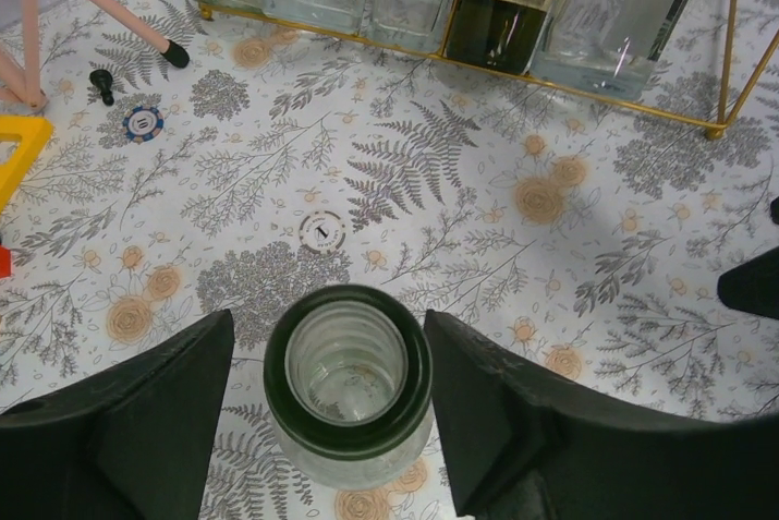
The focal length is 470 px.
### the round token seen at x=321, y=230 how wide
(Unit: centimeters)
Just about 3.9 centimetres.

### How far are the round token seen at x=321, y=230 and the poker chip seen at x=142, y=124 from each other in centimeters?
roughly 20.9 centimetres

